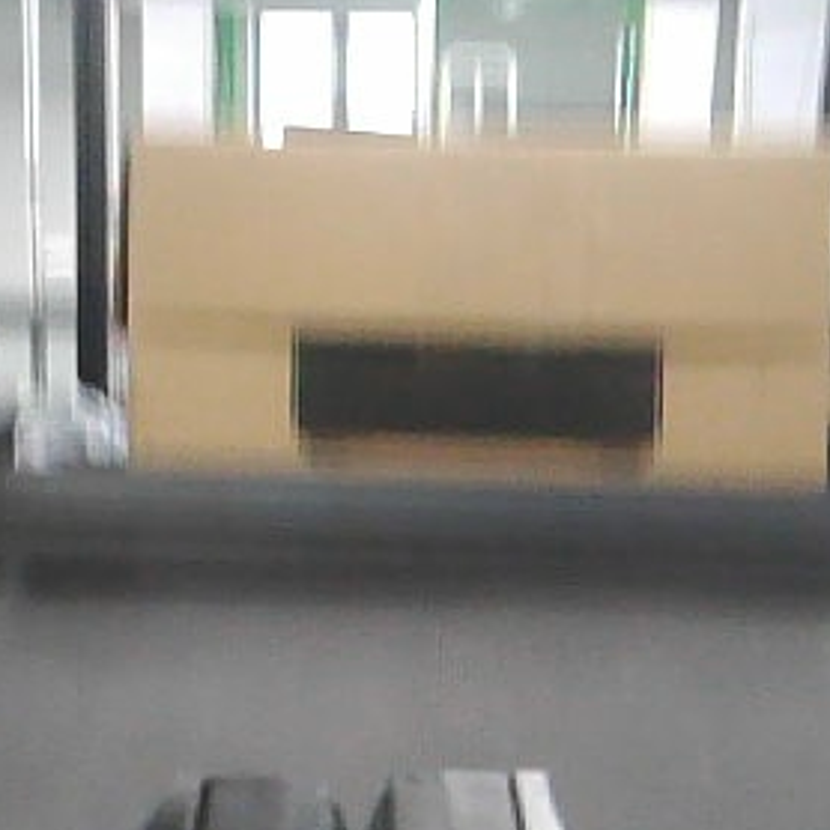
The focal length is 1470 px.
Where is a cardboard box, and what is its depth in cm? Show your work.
Pixel: (679, 255)
Edge pixels: (133, 300), (828, 319)
Apparent size = √((828 − 133)² + (319 − 300)²) = 695 px
Physical size ≈ 44.7 cm
Depth = focal length × physical size ÷ apparent size = 1470 × 44.7 ÷ 695 = 94.5 cm
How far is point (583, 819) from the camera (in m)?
0.616
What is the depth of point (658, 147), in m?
0.949
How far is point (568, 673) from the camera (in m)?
0.787
